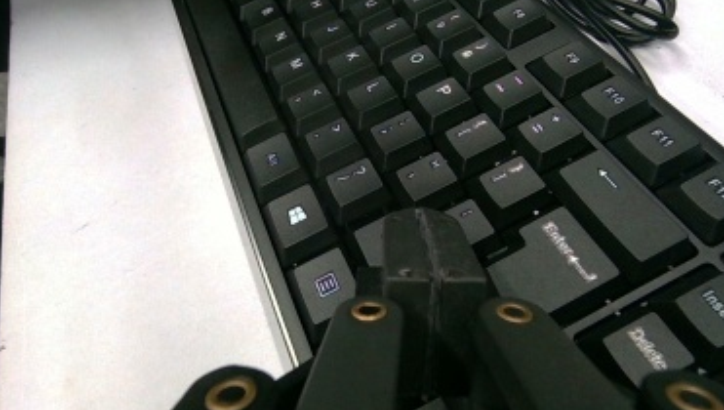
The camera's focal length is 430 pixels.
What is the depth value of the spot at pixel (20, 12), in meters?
0.252m.
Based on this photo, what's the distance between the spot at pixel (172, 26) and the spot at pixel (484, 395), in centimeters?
22.6cm.
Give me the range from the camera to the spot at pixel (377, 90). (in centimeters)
14.2cm.
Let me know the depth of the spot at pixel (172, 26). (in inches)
8.6in.
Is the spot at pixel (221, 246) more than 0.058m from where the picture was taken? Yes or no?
Yes.
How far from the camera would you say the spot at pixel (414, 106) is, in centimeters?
13.9cm.
